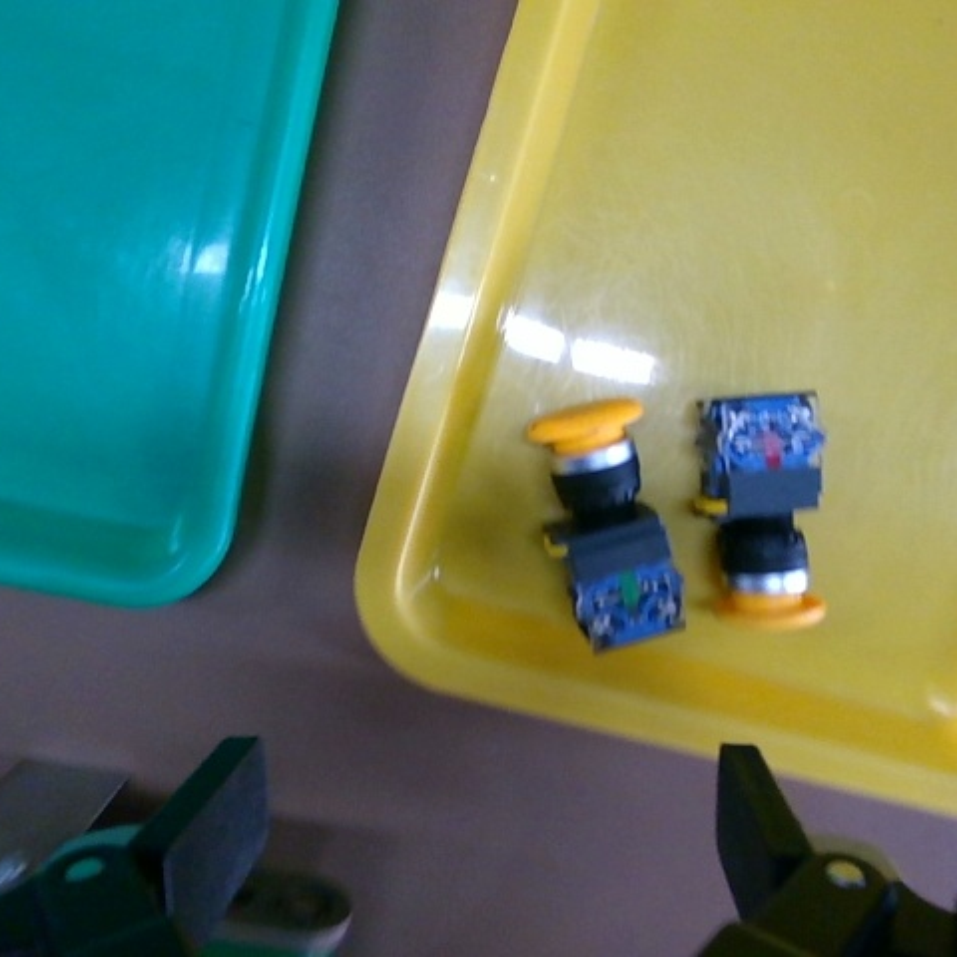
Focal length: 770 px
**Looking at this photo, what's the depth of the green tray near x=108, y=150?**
9.6 inches

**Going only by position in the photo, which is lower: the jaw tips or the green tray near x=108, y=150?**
the jaw tips

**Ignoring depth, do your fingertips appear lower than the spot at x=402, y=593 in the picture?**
yes

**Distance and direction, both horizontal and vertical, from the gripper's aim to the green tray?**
5.1 inches to the left; 6.1 inches up

